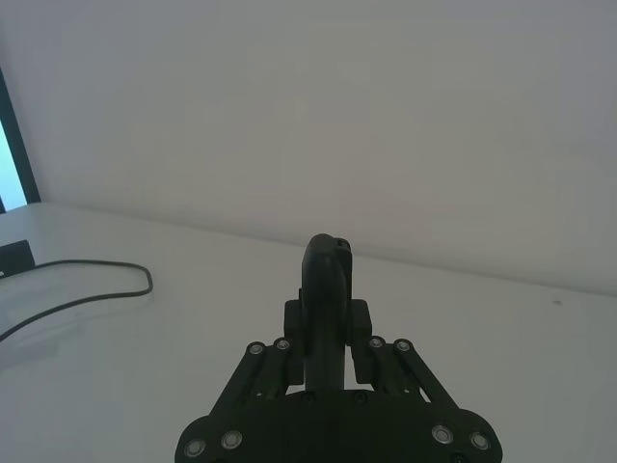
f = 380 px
### Is point x=228, y=43 at less than 1.1 metres from the camera?
Yes

### the depth at the point at pixel x=17, y=146 (m)?
The camera is 0.737 metres from the point at pixel x=17, y=146.

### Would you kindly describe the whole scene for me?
A black gripper with visible round screws or pins reaches in from the bottom centre, over a plain white surface that meets a pale wall. On the left, a dark cable curves across the surface near a small dark block. A dark-edged bright strip is visible at the far left, and the lighting is rather dim.

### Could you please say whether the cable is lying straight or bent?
The cable is bent into a loop.

### Quick one: depth of point x=313, y=203 (m)?
I'd estimate 0.594 metres.

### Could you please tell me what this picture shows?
It shows a black robotic gripper over a mostly bare white surface, with a pale wall behind it and a dark cable on the left.

